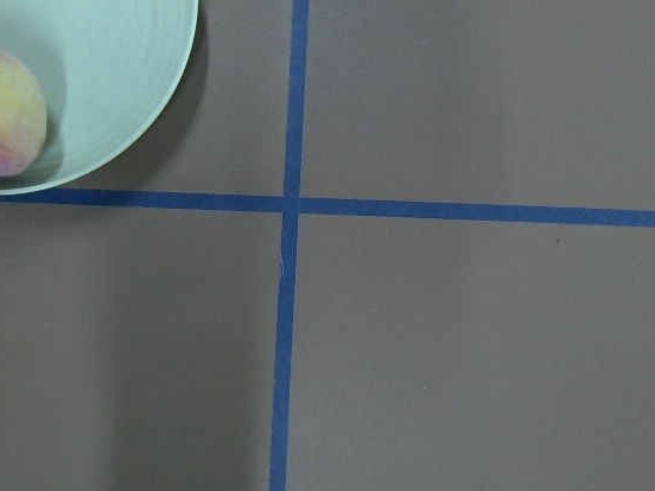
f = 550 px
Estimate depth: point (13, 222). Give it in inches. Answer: Approx. 13.7 inches.
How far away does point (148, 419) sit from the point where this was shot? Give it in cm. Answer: Approx. 34.6 centimetres.
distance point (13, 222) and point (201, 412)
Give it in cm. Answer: Approx. 17.1 centimetres.
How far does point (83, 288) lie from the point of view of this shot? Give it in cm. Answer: Approx. 34.7 centimetres.
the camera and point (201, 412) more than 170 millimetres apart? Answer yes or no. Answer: Yes.
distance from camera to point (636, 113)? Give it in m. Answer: Approx. 0.356 metres.
